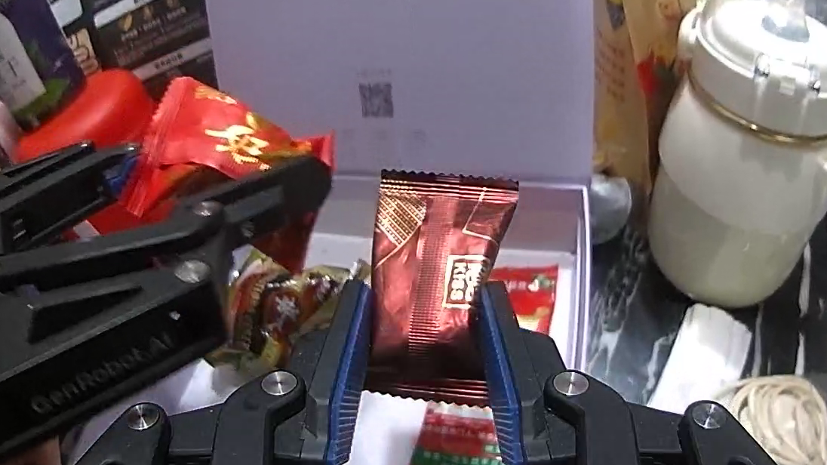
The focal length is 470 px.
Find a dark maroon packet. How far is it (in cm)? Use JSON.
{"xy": [441, 226], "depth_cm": 12.5}
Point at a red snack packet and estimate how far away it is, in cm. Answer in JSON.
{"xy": [201, 137], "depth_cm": 13.3}
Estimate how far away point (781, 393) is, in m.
0.15
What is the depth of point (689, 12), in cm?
18.1
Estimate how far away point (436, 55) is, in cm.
22.5
